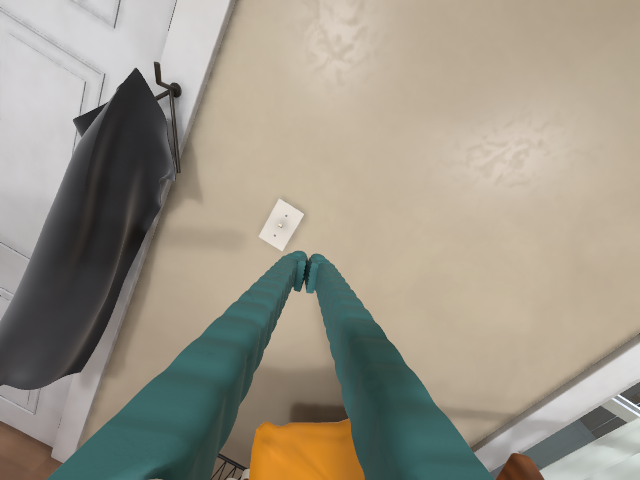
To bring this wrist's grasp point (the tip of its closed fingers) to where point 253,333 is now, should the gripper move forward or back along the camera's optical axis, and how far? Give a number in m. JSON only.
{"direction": "back", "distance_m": 0.199}

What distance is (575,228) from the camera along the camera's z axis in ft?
1.568

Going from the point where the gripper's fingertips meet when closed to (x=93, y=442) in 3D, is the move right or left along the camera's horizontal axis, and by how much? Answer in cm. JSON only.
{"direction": "left", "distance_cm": 2.9}

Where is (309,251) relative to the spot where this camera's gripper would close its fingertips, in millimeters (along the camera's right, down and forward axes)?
(-8, -12, 269)

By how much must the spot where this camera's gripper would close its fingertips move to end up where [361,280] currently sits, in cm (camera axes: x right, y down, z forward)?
(12.5, 6.3, 27.6)

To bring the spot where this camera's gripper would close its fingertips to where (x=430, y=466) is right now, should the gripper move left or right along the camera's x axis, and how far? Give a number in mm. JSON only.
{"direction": "right", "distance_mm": 45}

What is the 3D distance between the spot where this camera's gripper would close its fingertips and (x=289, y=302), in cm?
35.6

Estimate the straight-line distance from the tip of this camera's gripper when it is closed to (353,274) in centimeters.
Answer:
29.7

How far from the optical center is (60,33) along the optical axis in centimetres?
49.0

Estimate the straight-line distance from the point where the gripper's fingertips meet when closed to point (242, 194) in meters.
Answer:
0.335

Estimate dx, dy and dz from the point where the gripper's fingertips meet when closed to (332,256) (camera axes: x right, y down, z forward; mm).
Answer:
(50, 1, 266)

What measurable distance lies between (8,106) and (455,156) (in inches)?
41.74

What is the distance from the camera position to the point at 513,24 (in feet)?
1.286

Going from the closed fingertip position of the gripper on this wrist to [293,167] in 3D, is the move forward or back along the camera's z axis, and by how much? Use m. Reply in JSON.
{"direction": "forward", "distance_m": 0.212}

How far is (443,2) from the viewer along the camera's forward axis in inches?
15.54

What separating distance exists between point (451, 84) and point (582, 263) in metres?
0.486

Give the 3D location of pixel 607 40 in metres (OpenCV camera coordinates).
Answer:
(0.492, -0.341, 0.384)

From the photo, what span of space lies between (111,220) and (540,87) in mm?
881

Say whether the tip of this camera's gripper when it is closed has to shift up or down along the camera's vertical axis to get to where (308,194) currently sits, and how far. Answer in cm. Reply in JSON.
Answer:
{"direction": "up", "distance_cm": 14.8}

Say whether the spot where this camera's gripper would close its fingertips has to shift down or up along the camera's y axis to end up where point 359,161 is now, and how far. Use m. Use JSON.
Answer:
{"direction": "up", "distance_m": 0.213}
